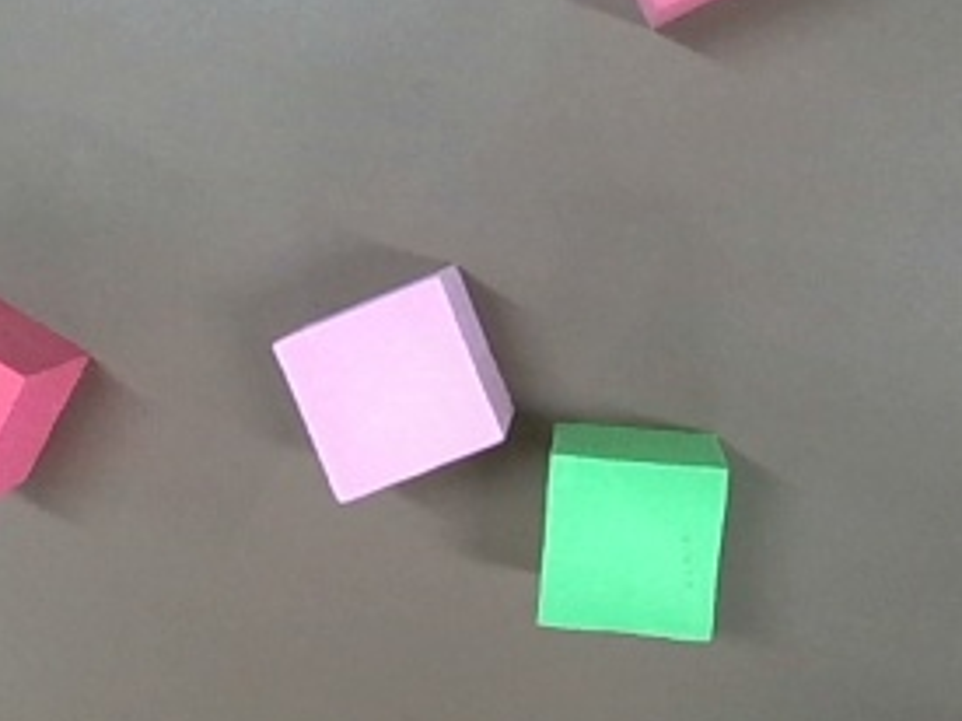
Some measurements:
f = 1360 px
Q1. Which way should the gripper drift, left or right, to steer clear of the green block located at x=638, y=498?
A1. Left

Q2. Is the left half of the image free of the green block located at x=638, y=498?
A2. Yes

